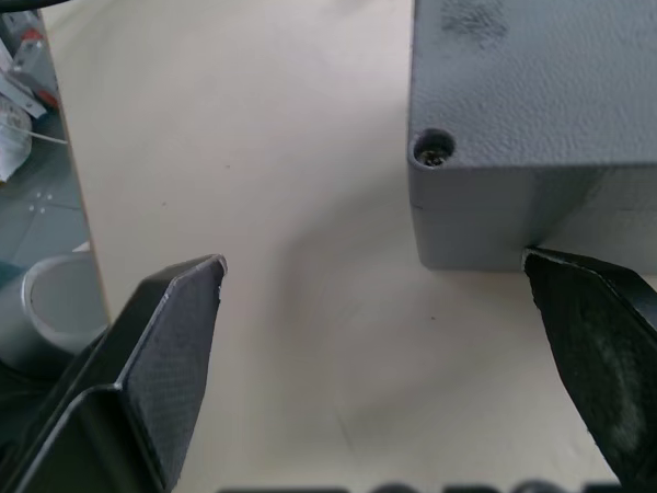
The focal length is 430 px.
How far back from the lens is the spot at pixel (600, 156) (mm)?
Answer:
Around 63 mm
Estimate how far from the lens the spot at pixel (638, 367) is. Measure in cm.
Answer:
Around 6.4 cm
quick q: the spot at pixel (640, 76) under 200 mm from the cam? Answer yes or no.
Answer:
Yes
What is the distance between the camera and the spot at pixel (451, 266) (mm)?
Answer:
Around 109 mm
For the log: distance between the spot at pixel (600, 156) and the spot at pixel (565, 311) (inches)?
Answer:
Around 1.3 in
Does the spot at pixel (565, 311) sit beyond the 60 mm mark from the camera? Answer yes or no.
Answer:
Yes
